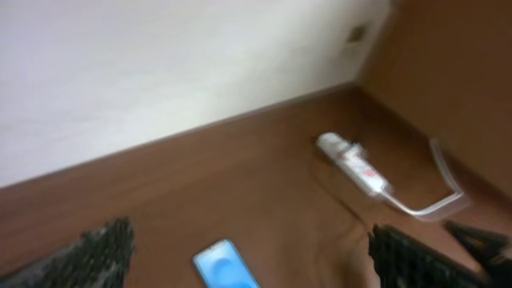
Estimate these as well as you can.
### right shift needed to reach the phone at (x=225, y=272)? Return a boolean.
False

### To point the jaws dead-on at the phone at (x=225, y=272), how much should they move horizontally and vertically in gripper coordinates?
Left by 5.4 cm and down by 32.4 cm.

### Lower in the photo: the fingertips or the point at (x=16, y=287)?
The point at (x=16, y=287).

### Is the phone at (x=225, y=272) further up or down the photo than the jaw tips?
Down.

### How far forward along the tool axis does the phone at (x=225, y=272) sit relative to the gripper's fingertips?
Approx. 23.4 cm.

